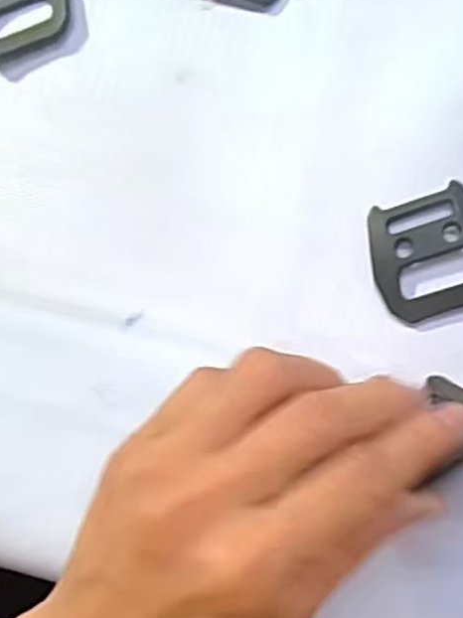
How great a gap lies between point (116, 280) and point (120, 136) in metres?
0.05

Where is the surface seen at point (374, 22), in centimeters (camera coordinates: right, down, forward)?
(4.7, -9.1, 24.9)

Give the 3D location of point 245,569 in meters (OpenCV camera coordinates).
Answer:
(0.003, 0.062, 0.167)

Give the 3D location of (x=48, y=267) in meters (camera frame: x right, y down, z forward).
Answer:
(-0.063, -0.012, 0.271)

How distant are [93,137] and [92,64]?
2.5cm

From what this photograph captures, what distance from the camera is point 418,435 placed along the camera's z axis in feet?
0.63

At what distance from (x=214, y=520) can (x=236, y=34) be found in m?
0.17

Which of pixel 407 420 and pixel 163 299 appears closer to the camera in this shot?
pixel 407 420

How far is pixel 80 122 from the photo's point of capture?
0.902ft

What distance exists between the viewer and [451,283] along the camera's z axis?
0.748 feet

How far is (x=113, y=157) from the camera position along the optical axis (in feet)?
0.88

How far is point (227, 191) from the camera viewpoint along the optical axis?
25.5 cm

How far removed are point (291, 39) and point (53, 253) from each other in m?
0.11

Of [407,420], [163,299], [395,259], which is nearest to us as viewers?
[407,420]

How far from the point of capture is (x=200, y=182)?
258 millimetres

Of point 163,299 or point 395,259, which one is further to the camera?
point 163,299

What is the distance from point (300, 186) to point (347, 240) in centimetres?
2.4

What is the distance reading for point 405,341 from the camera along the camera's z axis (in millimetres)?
230

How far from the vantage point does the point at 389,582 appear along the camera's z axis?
0.710 feet

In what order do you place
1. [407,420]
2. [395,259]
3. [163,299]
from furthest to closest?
[163,299]
[395,259]
[407,420]

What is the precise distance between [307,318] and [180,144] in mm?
74

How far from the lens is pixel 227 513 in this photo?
0.17 meters
